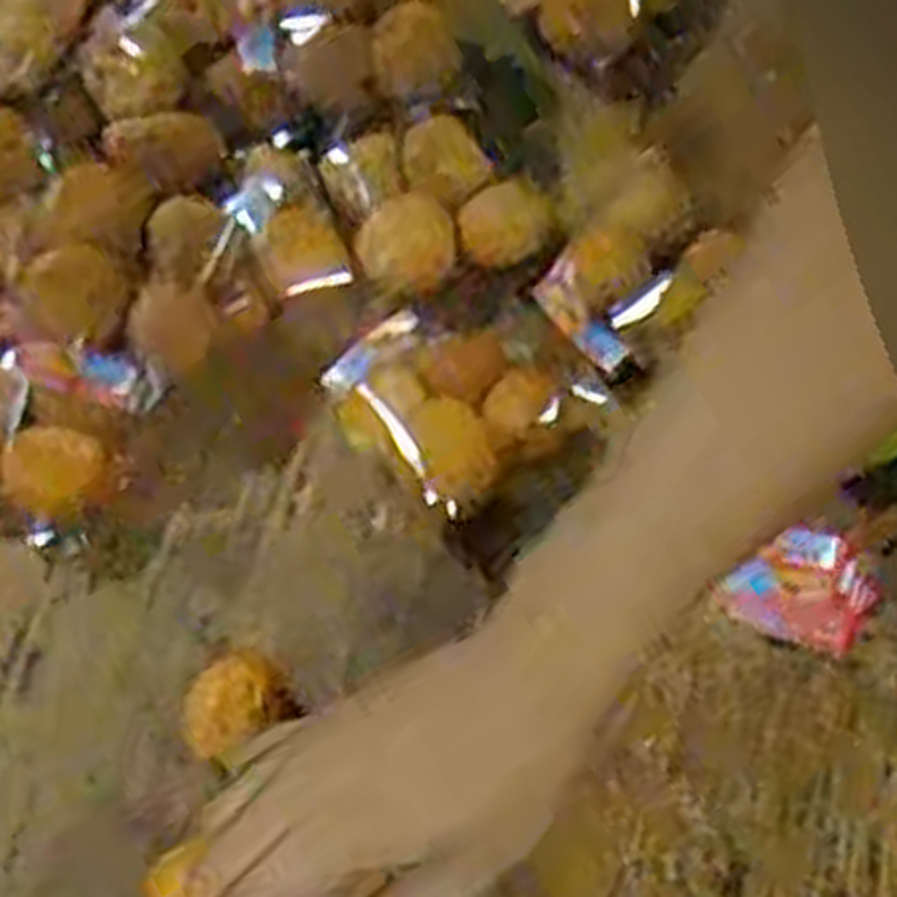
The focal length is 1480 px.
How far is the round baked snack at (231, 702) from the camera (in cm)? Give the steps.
Edge pixels: (186, 745), (278, 668)
Actual size ≈ 5.2 cm
Size in pixels = √((278 - 186)² + (745 - 668)²) = 120 px
Distance from the camera = focal length · actual size / size in pixels = 1480 · 5.2 / 120 = 64.1 cm
